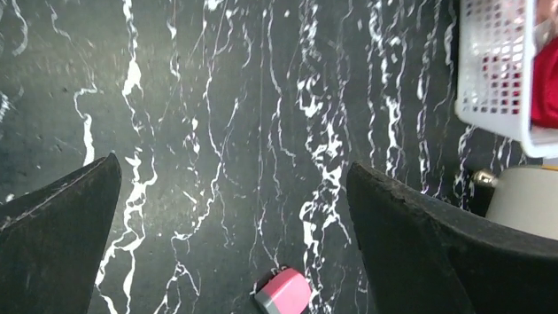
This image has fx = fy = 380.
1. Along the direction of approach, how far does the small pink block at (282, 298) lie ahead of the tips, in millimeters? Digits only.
24
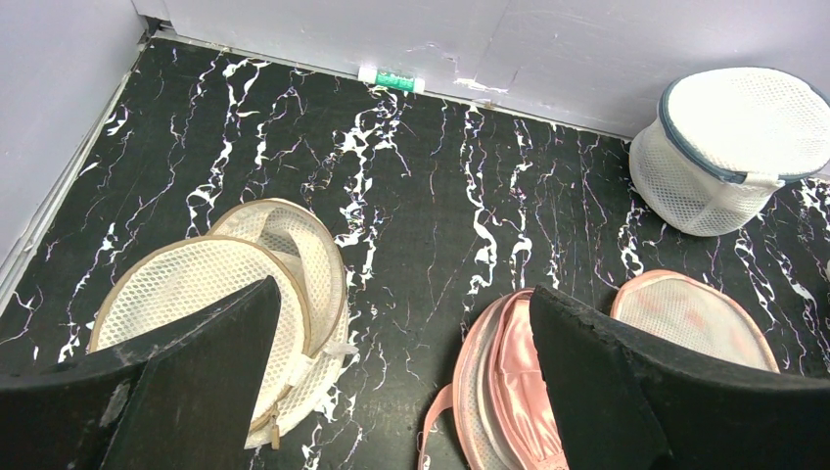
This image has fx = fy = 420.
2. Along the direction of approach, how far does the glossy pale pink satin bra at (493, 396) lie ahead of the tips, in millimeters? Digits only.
36
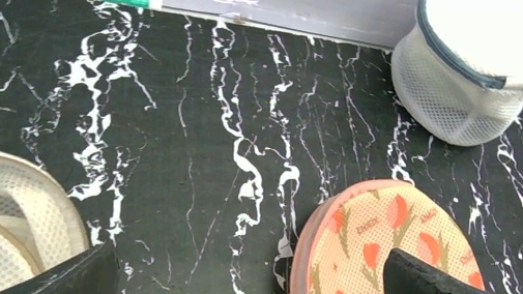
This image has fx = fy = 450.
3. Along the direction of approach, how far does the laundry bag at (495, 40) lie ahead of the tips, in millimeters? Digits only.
304
